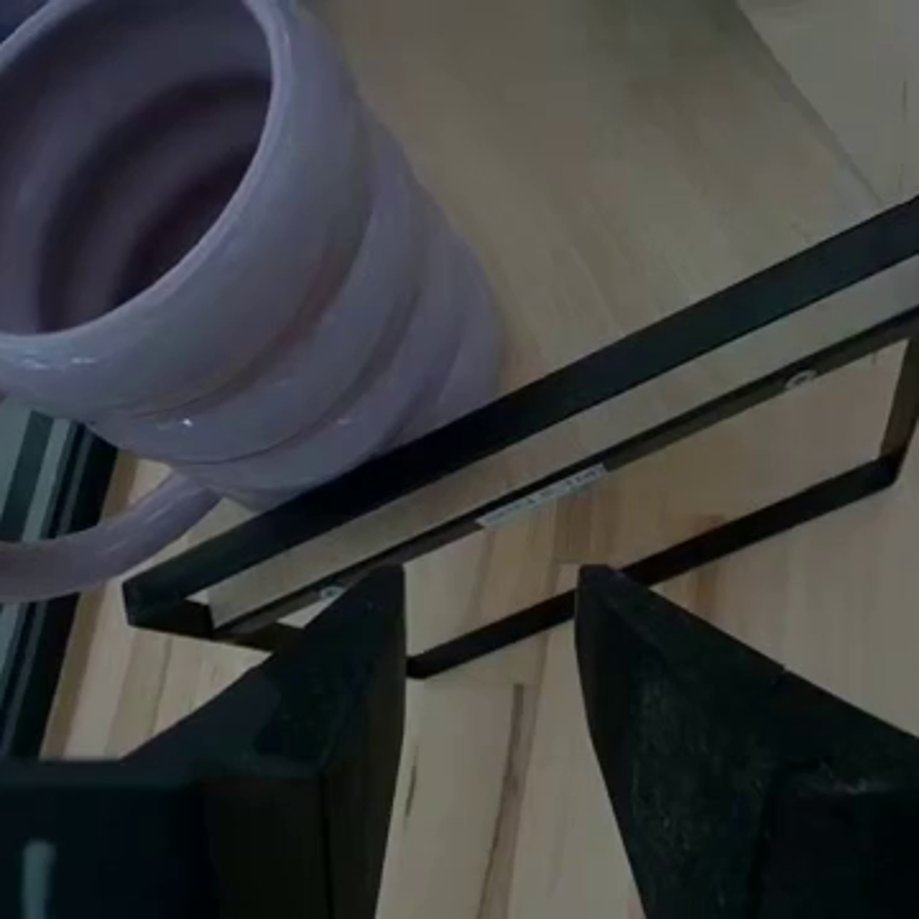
Looking down the gripper's axis, the fingertips are behind the lavender mug seen at (200,269) by one inch.
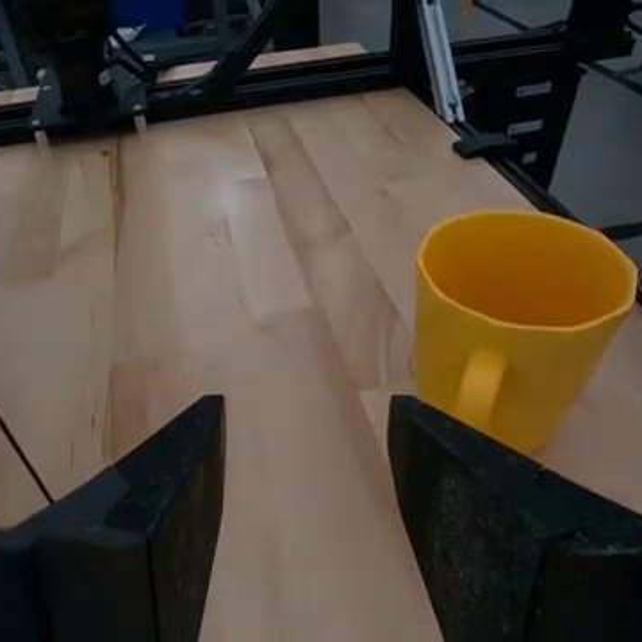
Looking down the gripper's axis, the fingertips are behind the handle seen at (480,386) by four inches.
